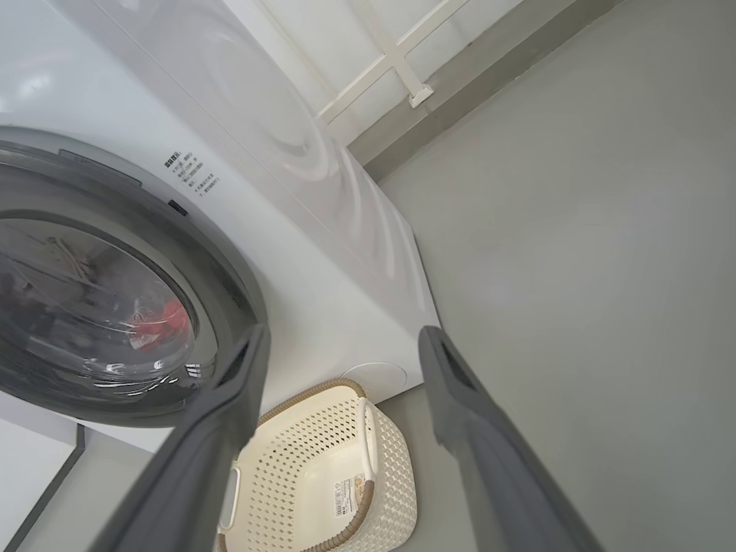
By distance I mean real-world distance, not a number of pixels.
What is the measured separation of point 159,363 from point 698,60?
3.581 ft

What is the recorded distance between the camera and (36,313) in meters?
0.52

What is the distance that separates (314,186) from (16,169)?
0.33m

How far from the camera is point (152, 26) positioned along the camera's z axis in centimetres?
38.1

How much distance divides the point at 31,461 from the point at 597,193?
227.4 cm

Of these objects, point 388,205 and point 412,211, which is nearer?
point 388,205

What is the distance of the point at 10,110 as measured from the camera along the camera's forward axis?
0.32m

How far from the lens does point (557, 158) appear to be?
81.8cm

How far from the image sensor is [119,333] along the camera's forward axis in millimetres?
609

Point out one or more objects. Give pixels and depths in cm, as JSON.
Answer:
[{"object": "basket", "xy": [317, 444], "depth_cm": 67.9}]

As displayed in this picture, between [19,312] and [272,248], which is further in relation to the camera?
[19,312]

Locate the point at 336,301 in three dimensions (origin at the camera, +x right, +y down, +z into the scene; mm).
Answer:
(-42, 34, 494)

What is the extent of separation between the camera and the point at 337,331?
1.742ft

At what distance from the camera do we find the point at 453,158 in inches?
42.68

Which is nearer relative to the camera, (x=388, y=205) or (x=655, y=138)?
(x=655, y=138)

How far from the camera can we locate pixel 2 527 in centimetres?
143.6

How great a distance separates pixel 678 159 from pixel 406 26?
908mm

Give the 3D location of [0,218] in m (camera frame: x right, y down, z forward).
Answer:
(-0.380, -0.062, 0.352)
